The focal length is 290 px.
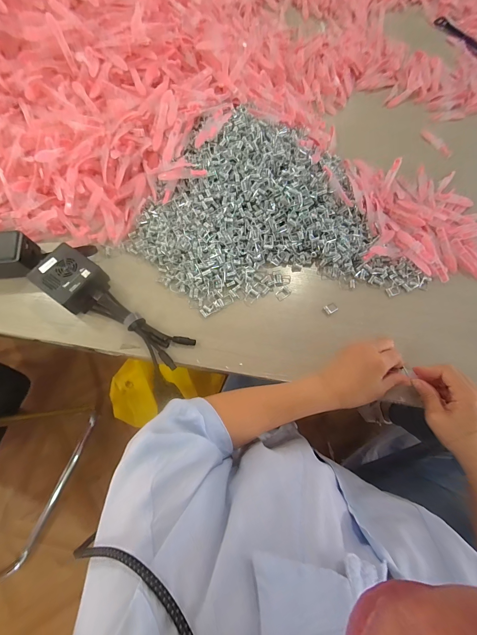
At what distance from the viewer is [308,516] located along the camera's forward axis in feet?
0.725

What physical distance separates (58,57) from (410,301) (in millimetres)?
696

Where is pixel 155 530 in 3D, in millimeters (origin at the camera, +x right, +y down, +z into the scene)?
(-54, 140, 189)

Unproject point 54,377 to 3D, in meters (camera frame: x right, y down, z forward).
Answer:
(-0.680, 0.222, 1.066)

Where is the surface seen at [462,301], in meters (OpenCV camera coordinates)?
(0.336, -0.024, 0.433)

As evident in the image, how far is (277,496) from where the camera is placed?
23.0 cm

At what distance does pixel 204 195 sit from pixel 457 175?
78.0 centimetres

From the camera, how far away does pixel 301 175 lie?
0.462 meters

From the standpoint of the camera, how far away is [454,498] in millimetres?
398

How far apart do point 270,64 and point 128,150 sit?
34.9 cm

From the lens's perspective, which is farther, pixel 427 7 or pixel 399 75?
pixel 427 7

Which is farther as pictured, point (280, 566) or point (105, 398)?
point (105, 398)

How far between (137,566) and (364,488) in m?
0.284

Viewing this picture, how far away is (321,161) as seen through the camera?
0.497m

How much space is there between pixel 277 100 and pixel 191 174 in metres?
0.235

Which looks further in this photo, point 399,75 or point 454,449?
point 399,75

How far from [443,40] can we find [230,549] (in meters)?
1.036

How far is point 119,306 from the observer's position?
17.02 inches

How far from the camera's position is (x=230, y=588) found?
0.540ft

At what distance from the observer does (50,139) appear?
0.436 m

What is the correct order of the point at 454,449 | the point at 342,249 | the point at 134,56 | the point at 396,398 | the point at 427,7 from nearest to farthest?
the point at 454,449 → the point at 396,398 → the point at 342,249 → the point at 134,56 → the point at 427,7

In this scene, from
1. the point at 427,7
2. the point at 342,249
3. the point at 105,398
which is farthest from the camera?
the point at 105,398

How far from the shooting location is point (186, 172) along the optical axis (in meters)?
0.459
